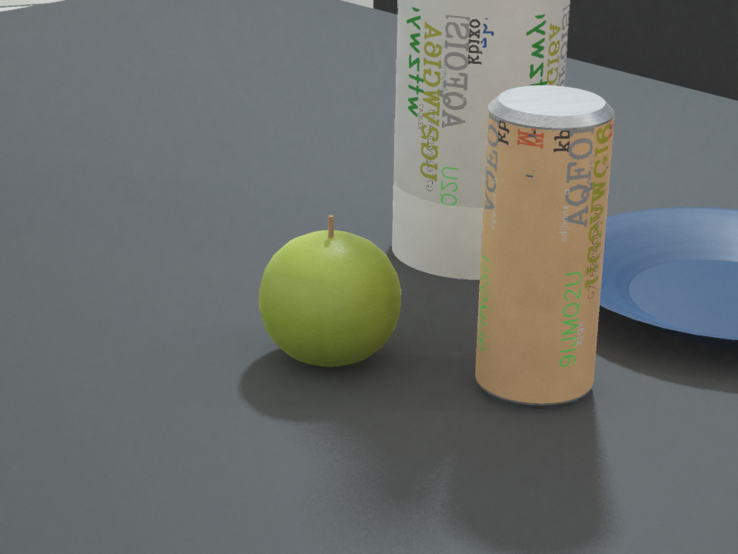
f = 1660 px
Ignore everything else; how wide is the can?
52 millimeters.

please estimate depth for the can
693 millimeters.

